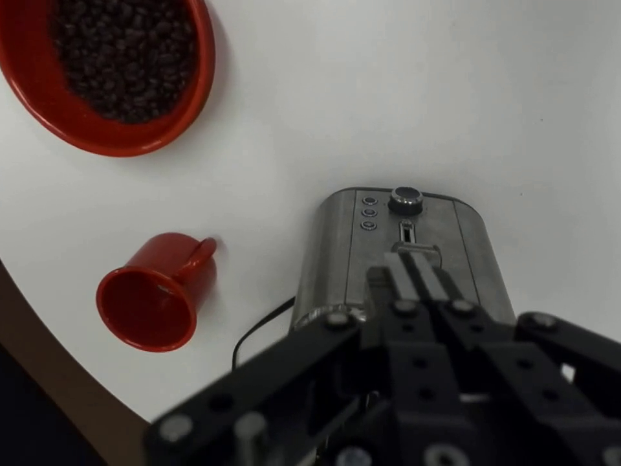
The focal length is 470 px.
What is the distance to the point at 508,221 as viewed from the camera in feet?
1.370

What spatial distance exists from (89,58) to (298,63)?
17.4 cm

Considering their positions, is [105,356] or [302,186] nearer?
[302,186]

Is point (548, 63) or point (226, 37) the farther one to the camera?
point (226, 37)

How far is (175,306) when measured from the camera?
48.1 centimetres

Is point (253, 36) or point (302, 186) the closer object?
point (253, 36)

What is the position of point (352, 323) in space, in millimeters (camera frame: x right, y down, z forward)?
(11, 23, 121)

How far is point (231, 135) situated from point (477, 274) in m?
0.242

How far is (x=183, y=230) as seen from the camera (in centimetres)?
47.4

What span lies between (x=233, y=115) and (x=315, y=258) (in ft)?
0.519

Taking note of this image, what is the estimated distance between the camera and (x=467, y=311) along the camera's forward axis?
0.128 meters

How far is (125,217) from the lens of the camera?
1.569 ft

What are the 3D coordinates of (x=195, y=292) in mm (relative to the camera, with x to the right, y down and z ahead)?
(-104, 54, 430)

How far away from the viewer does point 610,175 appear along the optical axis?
38.7 centimetres

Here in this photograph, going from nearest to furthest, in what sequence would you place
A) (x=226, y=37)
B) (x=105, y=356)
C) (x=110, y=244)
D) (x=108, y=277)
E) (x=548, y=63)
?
(x=548, y=63)
(x=226, y=37)
(x=108, y=277)
(x=110, y=244)
(x=105, y=356)

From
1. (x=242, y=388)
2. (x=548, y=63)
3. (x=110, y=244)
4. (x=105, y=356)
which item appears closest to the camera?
(x=242, y=388)

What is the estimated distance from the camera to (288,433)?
0.335 ft

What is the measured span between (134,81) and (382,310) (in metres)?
0.345

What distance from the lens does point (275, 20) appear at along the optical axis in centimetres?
37.4

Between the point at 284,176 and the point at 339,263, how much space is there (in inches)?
5.65

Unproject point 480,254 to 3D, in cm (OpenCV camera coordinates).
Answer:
(11.5, 1.5, 32.1)

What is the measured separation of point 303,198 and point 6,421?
0.728 metres

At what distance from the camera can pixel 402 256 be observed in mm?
169
